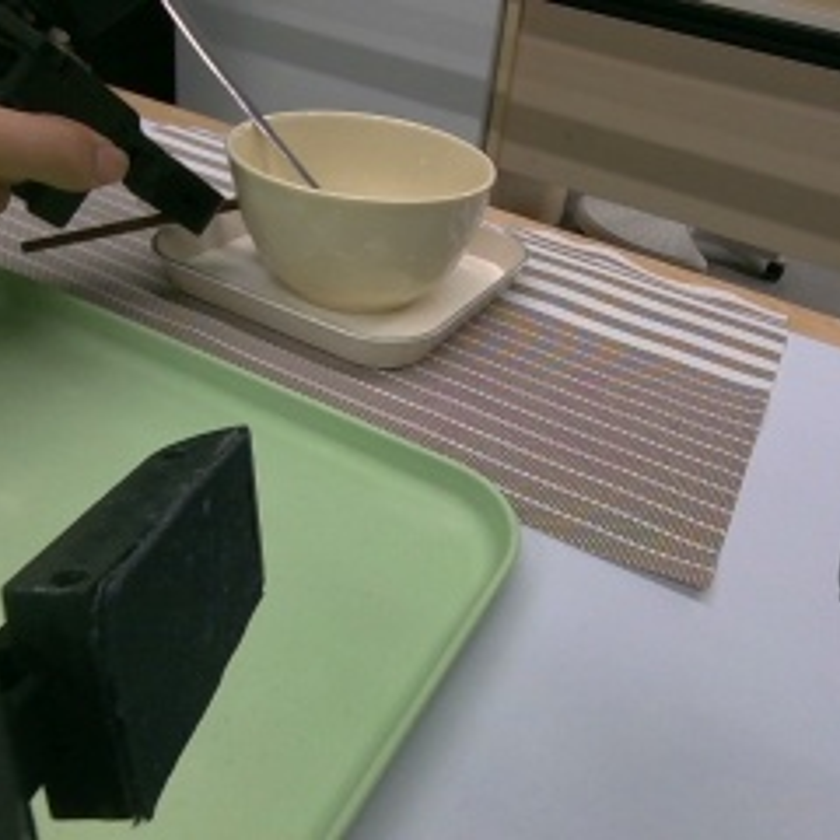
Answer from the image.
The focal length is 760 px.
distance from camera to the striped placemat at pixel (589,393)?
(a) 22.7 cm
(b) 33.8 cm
b
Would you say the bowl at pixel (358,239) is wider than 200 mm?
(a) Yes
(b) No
b
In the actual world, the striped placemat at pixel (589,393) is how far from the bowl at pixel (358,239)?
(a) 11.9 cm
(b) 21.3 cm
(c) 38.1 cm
a
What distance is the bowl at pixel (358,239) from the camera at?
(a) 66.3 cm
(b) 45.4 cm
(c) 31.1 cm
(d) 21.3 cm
c
